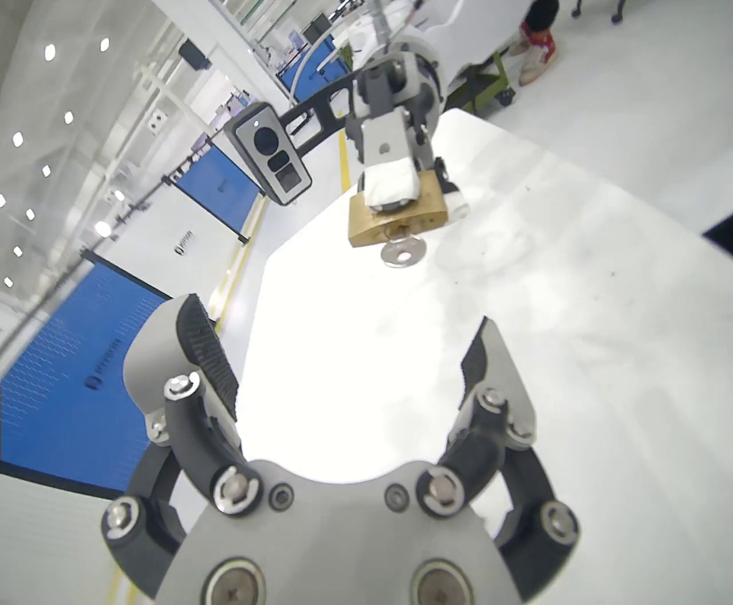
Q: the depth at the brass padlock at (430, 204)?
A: It's about 11.5 cm away.
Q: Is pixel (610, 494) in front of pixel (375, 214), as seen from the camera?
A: No.
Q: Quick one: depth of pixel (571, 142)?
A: It's roughly 108.7 cm from the lens.
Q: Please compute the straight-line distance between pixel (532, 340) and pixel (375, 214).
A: About 19.5 cm.
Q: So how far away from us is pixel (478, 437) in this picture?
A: 7.0 cm, roughly.
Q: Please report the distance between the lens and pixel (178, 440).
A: Roughly 6.3 cm.
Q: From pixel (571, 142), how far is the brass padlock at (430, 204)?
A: Straight line: 148.2 cm.
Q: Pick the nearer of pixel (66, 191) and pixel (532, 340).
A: Pixel (532, 340) is in front.
